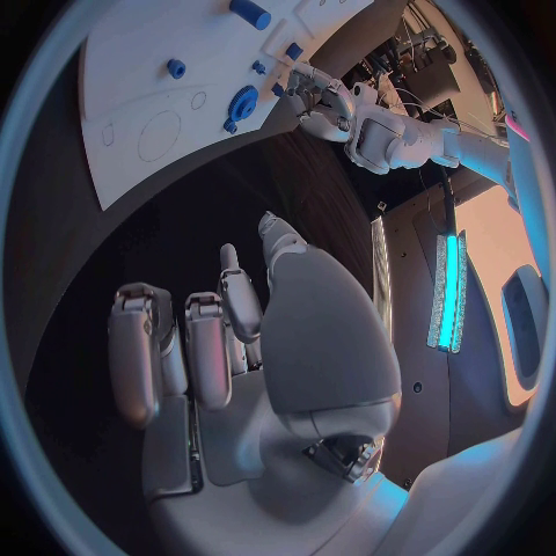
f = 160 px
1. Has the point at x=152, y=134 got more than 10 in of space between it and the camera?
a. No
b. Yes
a.
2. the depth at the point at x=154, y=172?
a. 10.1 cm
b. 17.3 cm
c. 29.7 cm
b.
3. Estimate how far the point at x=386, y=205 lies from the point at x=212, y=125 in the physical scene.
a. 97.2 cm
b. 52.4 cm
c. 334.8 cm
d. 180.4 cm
c.
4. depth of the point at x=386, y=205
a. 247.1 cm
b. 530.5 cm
a.
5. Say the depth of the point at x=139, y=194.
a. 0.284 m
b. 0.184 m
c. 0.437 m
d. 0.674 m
b.
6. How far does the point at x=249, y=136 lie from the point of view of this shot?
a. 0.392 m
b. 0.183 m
a.
